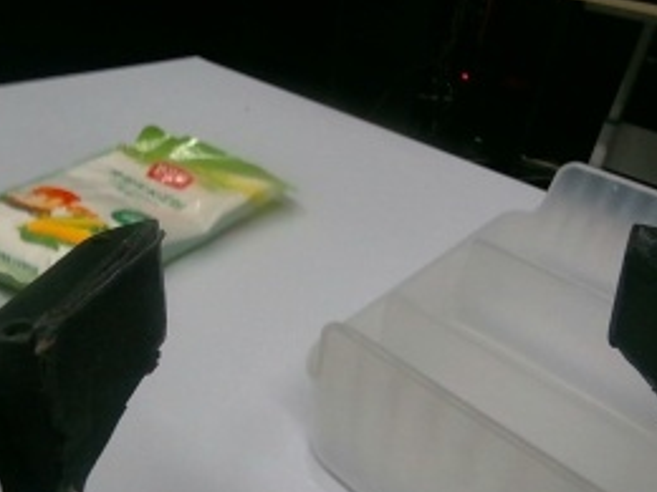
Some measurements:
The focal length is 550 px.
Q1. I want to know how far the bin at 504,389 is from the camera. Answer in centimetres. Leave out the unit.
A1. 23.2

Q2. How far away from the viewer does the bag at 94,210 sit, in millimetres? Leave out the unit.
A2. 328

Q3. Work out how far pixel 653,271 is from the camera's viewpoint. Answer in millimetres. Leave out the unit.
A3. 83

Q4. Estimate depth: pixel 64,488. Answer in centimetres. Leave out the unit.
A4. 6.6

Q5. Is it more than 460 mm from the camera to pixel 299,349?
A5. no

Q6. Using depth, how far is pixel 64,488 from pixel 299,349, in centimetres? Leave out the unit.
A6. 24.3

